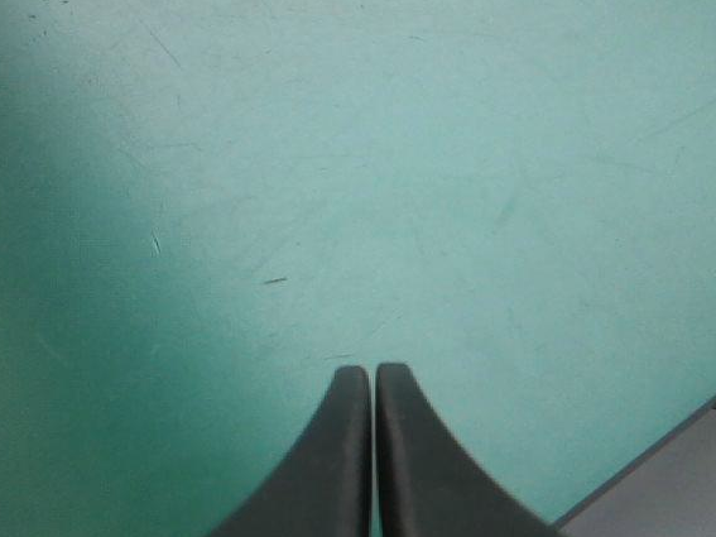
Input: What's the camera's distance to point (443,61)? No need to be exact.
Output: I'd estimate 289 millimeters.
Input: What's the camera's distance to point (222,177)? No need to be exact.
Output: I'd estimate 267 millimeters.
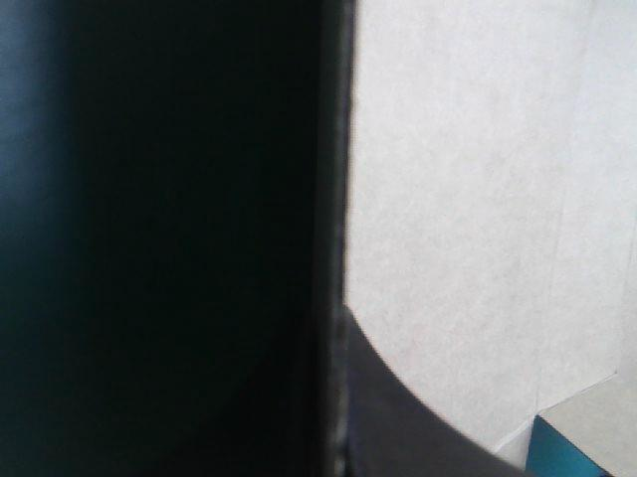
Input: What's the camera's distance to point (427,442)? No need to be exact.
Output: I'd estimate 65 millimeters.
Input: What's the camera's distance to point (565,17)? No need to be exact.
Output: I'd estimate 251 millimeters.
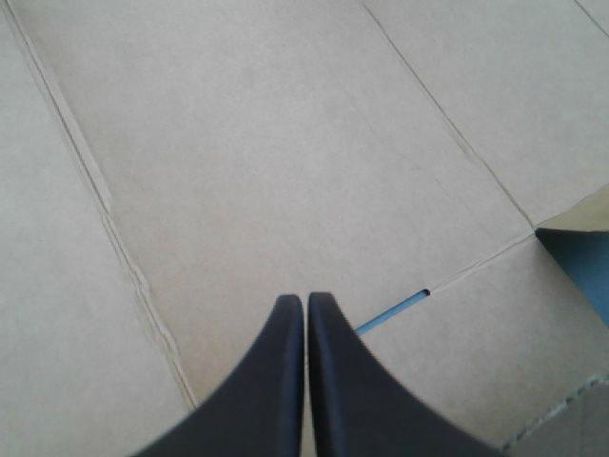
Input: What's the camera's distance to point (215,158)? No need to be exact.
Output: I'd estimate 268 millimeters.
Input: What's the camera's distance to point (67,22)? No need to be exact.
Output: I'd estimate 300 millimeters.
